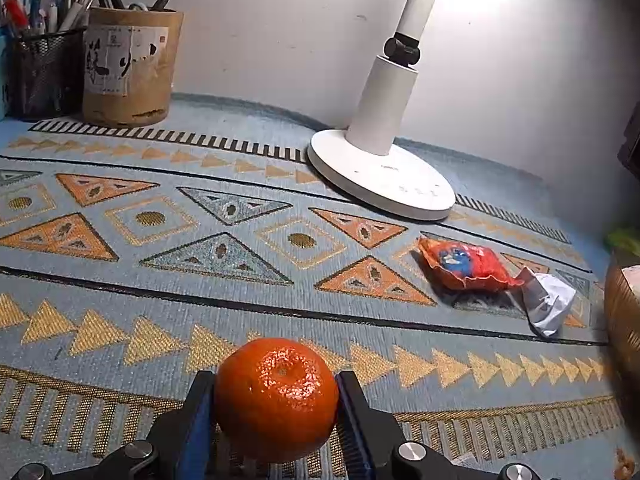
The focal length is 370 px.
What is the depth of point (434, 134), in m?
0.416
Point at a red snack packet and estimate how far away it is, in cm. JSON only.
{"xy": [461, 266], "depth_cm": 23.3}
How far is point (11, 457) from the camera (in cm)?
10.4
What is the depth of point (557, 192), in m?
0.461
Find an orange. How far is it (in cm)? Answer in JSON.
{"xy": [275, 393], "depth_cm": 9.9}
